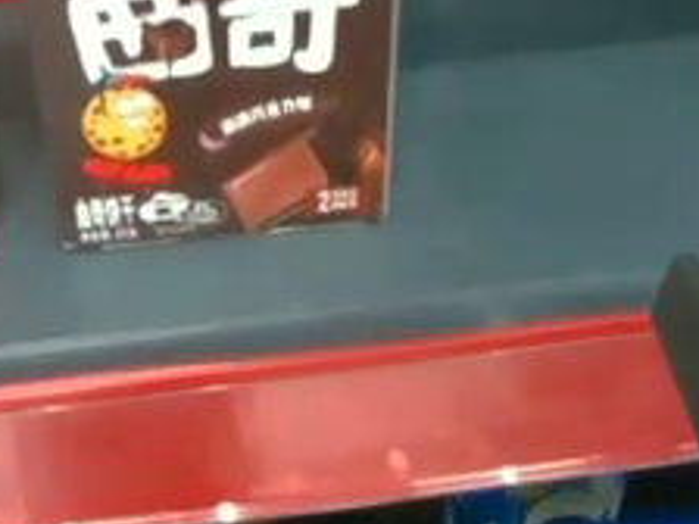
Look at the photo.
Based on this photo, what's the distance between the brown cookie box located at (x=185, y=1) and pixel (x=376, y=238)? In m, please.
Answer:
roughly 0.087 m
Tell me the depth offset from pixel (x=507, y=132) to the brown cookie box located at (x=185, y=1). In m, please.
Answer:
roughly -0.103 m
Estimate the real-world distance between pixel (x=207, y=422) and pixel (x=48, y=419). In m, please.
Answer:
roughly 0.039 m
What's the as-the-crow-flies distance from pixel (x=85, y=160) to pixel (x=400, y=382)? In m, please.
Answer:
roughly 0.099 m
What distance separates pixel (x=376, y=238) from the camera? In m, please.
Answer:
roughly 0.294 m
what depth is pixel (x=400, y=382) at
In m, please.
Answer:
roughly 0.261 m
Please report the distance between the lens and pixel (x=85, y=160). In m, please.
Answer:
roughly 0.265 m
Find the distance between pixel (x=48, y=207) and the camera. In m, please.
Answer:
roughly 0.295 m
